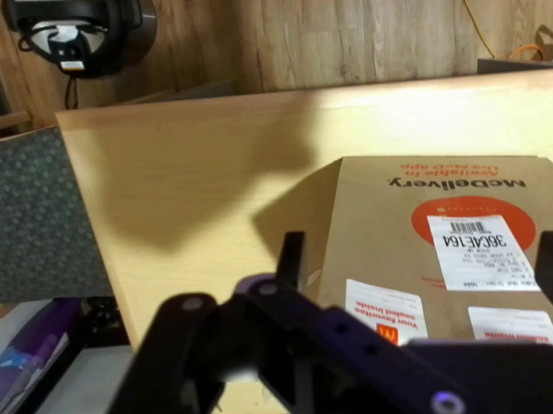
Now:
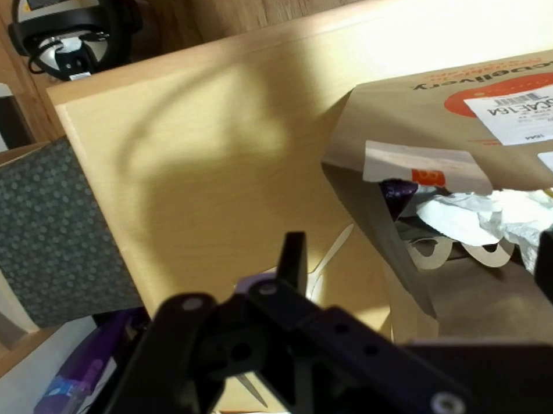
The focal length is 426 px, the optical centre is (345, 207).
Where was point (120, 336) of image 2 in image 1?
[75, 313]
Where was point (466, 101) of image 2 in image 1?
[429, 218]
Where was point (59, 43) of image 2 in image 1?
[54, 28]
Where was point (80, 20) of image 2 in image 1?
[80, 11]
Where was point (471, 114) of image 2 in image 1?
[430, 238]
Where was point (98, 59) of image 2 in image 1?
[92, 50]
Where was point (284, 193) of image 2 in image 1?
[264, 234]
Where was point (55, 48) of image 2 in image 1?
[49, 32]
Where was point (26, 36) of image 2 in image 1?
[21, 17]
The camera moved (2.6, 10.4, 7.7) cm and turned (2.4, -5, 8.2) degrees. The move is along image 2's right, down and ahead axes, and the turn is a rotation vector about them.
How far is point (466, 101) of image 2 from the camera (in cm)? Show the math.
Match in image 1: (429, 218)
Lens distortion: small
Corrected for the turn = (429, 218) rotated by (-2.4, 5, -8.2) degrees = (470, 221)
Parallax in y = 221 - 101 = 120 px
Pixels from centre = 221 - 207 = 14 px
Depth = (focal length × move down - pixels from centre × move ahead) / parallax = (426 × 10.4 - 14 × 7.7) / 120 = (4430.4 - 107.8) / 120 = 4322.6 / 120 = 36.0 cm
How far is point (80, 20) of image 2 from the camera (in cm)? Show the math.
Match in image 1: (80, 11)
Lens distortion: small
Corrected for the turn = (80, 11) rotated by (-2.4, 5, -8.2) degrees = (111, 76)
Parallax in y = 76 - 20 = 56 px
Pixels from centre = 76 - 207 = -131 px
Depth = (focal length × move down - pixels from centre × move ahead) / parallax = (426 × 10.4 - (-131) × 7.7) / 56 = (4430.4 - (-1008.7)) / 56 = 5439.1 / 56 = 97.1 cm
